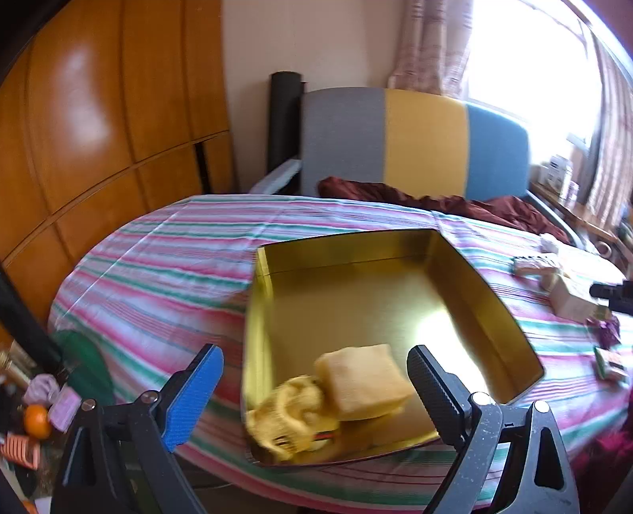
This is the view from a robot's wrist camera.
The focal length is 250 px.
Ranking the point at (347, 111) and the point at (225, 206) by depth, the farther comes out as the point at (347, 111).
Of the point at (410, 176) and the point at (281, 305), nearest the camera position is the point at (281, 305).
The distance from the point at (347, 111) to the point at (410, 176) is 0.402 m.
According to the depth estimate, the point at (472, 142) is 0.835 m from the camera.
